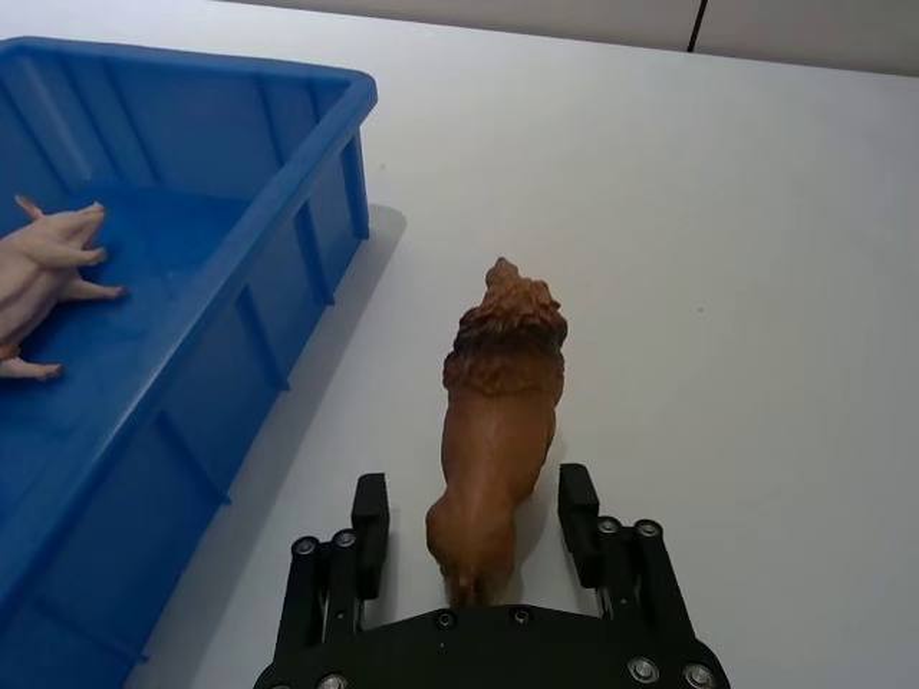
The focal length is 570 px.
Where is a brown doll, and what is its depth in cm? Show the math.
Pixel: (496, 416)
Endpoints: (443, 427), (553, 440)
Span in pixels = √((553 − 443)² + (440 − 427)²) = 111 px
Physical span ≈ 3.0 cm
Depth = focal length × physical span / span in pixels = 570 × 3.0 / 111 = 15.4 cm
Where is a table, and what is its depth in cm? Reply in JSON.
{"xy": [747, 259], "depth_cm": 26.6}
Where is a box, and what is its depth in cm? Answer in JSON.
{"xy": [309, 86], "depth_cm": 23.6}
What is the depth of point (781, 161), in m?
0.320
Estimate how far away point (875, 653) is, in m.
0.154
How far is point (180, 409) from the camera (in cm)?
14.7
